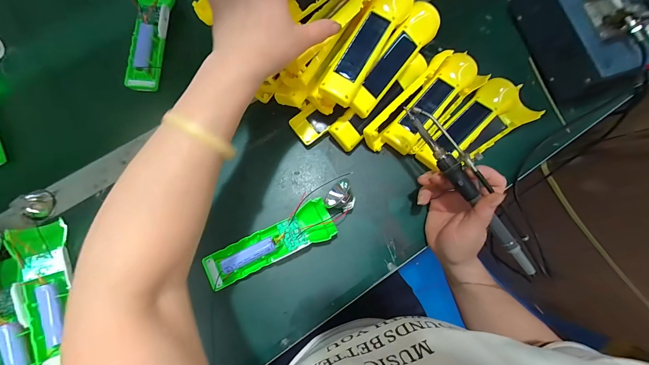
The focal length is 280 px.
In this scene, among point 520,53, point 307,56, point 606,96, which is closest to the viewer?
point 307,56

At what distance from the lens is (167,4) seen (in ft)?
1.38

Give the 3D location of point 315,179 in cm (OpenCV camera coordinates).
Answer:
(-1.3, -0.4, 38.0)

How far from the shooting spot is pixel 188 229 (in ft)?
0.70

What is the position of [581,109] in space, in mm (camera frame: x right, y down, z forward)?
(394, -111, 424)

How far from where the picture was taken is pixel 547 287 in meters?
0.82

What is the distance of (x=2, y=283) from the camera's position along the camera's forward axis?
12.75 inches

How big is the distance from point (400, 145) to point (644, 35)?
38.4 cm

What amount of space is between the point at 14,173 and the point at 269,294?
1.387ft

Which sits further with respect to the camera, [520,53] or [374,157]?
[520,53]

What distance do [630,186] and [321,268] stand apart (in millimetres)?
580

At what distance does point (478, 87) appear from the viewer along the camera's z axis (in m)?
0.41

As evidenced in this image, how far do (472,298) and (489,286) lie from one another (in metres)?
0.03

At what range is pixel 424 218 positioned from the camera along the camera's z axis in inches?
14.61

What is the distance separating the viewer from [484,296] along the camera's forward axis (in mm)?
349

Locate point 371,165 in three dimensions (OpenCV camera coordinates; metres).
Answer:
(0.065, -0.024, 0.386)

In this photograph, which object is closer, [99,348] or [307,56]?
[99,348]

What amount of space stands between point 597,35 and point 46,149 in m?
0.83

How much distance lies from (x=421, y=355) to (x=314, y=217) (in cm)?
19.0

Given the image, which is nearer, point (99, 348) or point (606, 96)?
point (99, 348)

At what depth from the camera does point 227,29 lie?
0.24 metres

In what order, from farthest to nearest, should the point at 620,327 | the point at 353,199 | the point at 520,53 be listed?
the point at 620,327 → the point at 520,53 → the point at 353,199

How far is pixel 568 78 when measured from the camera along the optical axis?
16.89 inches
